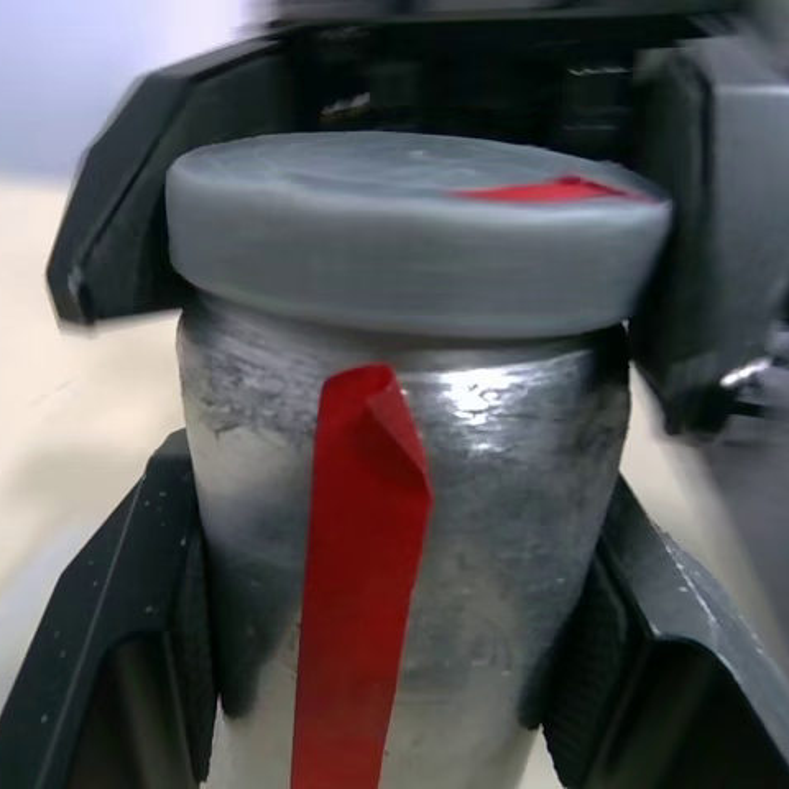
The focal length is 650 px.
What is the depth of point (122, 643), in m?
0.06
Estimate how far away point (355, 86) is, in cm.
10.1
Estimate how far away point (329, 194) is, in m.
0.05
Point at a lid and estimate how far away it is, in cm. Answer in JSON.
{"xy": [418, 234], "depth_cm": 5.1}
